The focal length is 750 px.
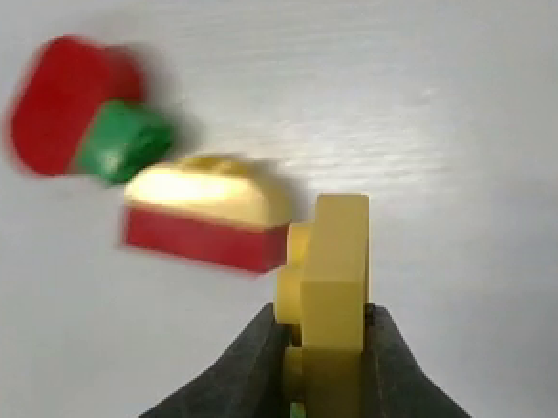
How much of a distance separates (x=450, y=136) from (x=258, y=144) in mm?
84

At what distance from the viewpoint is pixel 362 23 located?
1.034 feet

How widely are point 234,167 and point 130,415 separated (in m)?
0.138

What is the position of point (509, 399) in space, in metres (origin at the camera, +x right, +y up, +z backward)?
(0.096, -0.080, -0.303)

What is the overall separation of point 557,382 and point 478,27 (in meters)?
0.149

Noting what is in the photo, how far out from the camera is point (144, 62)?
0.350m

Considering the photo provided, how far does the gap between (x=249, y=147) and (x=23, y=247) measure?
127 mm

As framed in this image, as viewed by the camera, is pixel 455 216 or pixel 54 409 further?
pixel 54 409

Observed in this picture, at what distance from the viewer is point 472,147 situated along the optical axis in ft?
0.994

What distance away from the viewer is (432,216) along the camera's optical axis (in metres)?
0.310

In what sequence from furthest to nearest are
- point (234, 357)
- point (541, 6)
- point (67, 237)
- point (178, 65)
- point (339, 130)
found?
1. point (67, 237)
2. point (178, 65)
3. point (339, 130)
4. point (541, 6)
5. point (234, 357)

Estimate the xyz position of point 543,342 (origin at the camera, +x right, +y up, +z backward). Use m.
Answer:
(0.109, -0.055, -0.297)

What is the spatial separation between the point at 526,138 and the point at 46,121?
201mm

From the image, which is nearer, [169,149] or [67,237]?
[169,149]

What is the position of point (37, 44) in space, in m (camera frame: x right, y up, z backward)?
(-0.113, 0.077, -0.367)

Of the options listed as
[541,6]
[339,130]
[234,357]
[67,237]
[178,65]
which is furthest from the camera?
[67,237]

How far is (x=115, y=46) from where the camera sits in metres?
0.353

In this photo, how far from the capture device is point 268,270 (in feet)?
1.009

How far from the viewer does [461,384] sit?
1.017 feet

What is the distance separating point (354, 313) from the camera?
11.4 centimetres

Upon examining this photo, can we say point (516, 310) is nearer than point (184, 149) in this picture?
Yes

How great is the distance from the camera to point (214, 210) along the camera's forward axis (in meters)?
0.307

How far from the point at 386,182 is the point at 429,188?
0.018 meters
